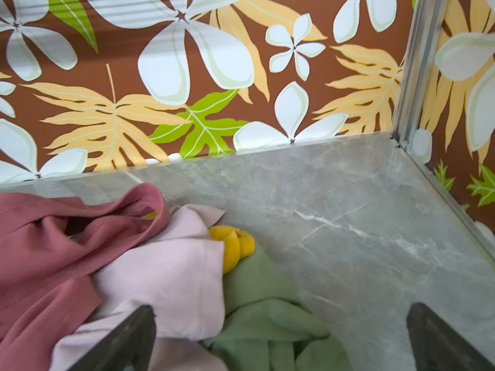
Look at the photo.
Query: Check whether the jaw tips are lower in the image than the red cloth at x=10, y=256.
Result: Yes.
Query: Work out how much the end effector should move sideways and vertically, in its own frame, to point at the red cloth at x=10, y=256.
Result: 17.3 cm to the left, 3.7 cm down.
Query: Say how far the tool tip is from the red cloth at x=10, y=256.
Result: Approximately 18.9 cm.
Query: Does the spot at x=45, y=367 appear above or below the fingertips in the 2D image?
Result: Below.
